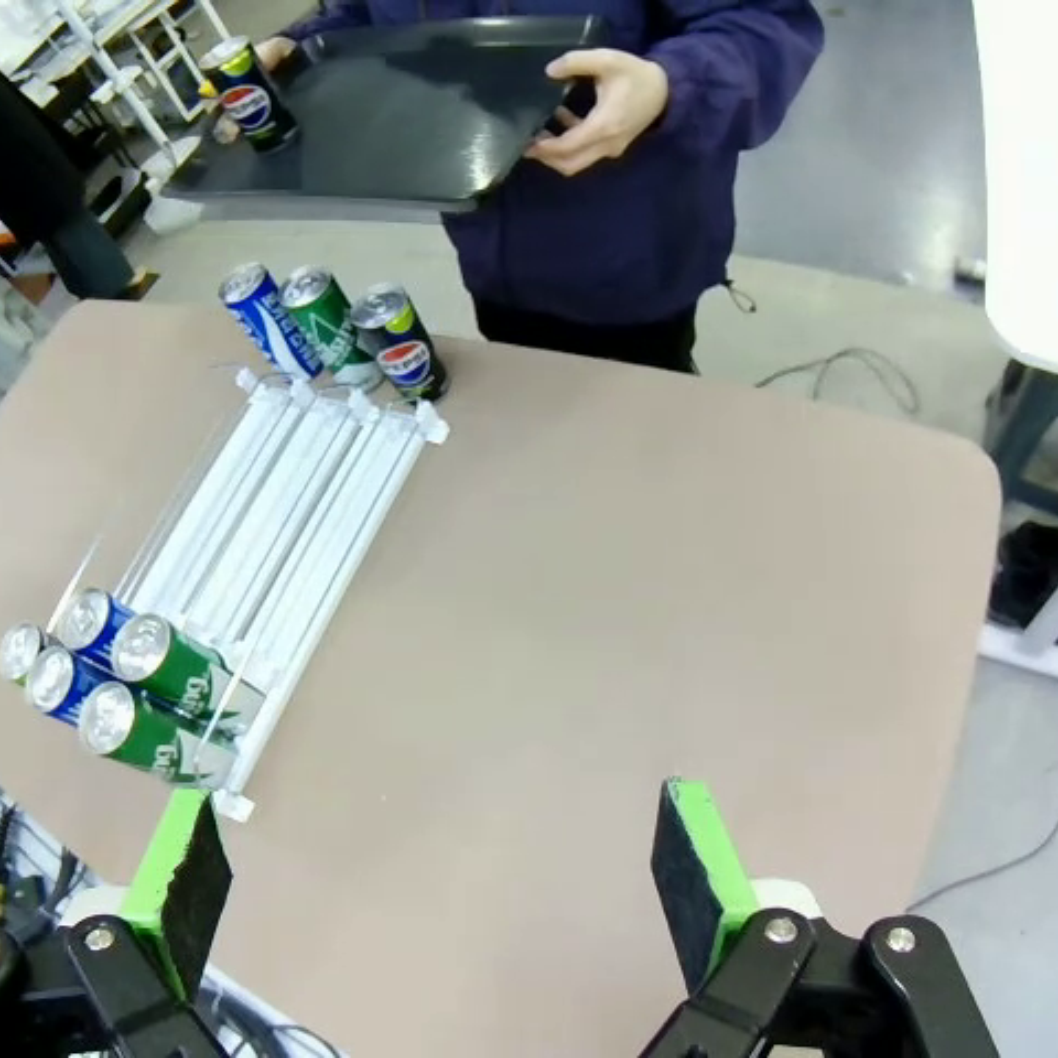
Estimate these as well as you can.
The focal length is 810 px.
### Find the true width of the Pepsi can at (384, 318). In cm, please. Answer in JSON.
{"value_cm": 4.9}

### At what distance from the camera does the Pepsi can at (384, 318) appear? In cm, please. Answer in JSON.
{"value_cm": 64.3}

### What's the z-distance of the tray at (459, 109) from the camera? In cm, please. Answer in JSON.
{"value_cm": 54.0}

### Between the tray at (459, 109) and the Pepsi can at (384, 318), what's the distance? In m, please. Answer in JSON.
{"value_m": 0.183}

